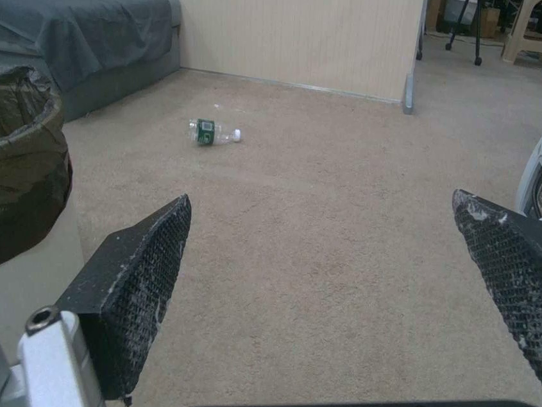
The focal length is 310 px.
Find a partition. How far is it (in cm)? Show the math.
Pixel: (292, 22)
Opposite edges: (180, 32), (417, 32)
Apparent size = 417 − 180 = 237 px
Real size ≈ 111.8 cm
Depth = focal length × real size / apparent size = 310 × 111.8 / 237 = 146.2 cm
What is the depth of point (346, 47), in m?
1.382
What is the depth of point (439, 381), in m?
0.412
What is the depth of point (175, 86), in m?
1.338
